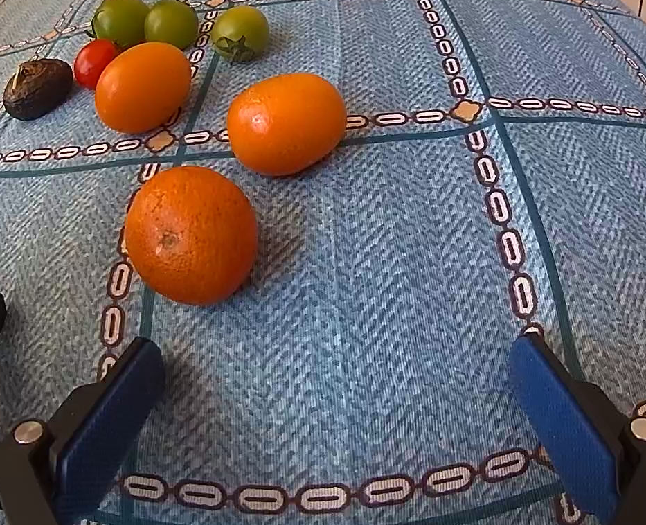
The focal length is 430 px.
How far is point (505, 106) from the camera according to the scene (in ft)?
0.512

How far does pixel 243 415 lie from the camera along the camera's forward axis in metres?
0.107

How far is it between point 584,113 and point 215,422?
0.185m

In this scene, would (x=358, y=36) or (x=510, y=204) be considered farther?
(x=358, y=36)

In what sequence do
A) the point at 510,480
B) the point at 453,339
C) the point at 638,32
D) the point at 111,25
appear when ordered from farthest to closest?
the point at 638,32, the point at 111,25, the point at 453,339, the point at 510,480

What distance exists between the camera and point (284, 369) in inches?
4.44

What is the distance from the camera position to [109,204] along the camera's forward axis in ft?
0.472

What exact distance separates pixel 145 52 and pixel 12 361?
12.7 centimetres

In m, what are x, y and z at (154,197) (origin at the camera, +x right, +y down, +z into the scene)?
(-0.044, -0.016, 0.105)

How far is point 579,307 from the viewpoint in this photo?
11.2cm

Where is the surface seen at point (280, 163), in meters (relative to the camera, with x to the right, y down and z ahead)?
(-0.014, -0.032, 0.136)

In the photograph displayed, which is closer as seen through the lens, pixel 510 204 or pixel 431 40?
pixel 510 204

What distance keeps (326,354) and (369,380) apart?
0.014 metres

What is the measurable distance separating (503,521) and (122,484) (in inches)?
3.88

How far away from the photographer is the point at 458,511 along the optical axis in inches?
3.51

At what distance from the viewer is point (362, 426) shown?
0.103 m

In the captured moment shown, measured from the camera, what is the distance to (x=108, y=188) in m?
0.148

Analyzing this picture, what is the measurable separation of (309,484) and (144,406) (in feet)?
0.148

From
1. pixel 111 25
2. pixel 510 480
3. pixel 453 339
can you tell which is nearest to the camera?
pixel 510 480

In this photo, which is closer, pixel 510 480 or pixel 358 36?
pixel 510 480

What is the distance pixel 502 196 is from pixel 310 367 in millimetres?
85

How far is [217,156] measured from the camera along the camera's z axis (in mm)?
156

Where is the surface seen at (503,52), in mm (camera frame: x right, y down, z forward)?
(90, -103, 180)
